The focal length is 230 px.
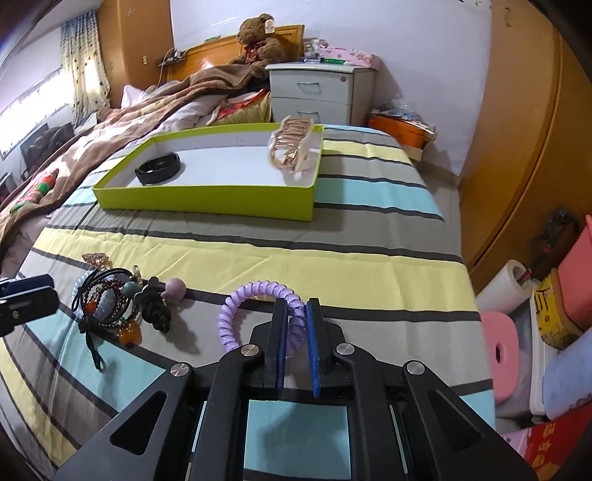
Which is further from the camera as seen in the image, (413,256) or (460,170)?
(460,170)

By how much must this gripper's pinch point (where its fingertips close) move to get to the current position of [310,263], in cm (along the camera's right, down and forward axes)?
(1.0, -2.6, 2.8)

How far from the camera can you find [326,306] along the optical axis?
136 millimetres

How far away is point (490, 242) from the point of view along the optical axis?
1.627 ft

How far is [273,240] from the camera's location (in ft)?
0.566

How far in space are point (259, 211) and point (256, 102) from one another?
969 mm

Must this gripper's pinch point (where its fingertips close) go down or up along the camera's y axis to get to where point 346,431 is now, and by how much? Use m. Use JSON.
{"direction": "down", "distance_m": 0.057}

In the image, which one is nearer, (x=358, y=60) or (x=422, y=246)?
(x=422, y=246)

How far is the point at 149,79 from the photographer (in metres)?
1.330

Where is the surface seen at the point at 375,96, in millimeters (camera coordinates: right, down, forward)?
(456, -859, 1015)

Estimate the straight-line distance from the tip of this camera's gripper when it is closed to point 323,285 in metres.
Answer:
0.027

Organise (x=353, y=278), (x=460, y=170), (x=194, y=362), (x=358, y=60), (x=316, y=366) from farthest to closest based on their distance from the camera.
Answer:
(x=460, y=170) → (x=358, y=60) → (x=353, y=278) → (x=194, y=362) → (x=316, y=366)

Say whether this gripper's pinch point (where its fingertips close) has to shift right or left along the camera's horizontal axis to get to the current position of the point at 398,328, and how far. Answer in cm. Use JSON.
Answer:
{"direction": "right", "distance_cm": 6.2}

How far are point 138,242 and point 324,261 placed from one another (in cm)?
16.7

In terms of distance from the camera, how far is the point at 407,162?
25.6 cm

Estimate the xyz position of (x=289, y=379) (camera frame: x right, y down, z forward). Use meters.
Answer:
(-0.003, 0.070, 0.107)

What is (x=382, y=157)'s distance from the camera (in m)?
0.262

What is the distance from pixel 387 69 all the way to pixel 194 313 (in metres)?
1.379

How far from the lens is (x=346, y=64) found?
0.794 metres

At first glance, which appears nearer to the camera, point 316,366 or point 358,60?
point 316,366

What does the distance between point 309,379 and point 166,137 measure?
371mm

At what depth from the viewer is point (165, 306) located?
4.57 inches

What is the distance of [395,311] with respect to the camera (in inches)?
5.12

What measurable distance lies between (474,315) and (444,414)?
11.3cm

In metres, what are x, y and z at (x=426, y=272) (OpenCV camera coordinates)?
(0.097, 0.017, 0.148)

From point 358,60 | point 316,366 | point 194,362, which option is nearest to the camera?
point 316,366

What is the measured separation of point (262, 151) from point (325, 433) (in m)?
0.292
